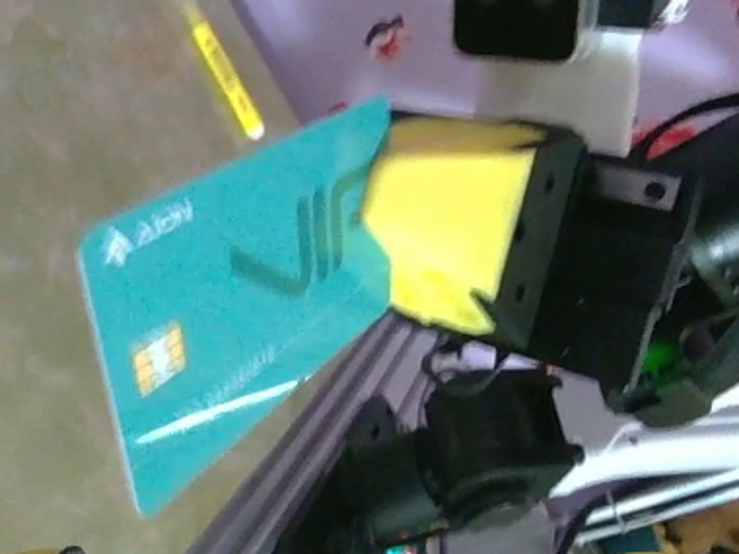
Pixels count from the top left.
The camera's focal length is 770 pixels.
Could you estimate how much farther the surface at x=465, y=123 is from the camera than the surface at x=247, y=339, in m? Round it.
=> 0.07
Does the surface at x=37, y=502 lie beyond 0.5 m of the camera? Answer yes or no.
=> no
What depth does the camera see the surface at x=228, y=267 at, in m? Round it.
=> 0.13
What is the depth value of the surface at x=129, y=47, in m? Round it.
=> 0.53
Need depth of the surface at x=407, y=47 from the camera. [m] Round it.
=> 0.73
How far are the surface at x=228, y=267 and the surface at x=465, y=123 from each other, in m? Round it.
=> 0.10
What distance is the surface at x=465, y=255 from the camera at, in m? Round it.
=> 0.18
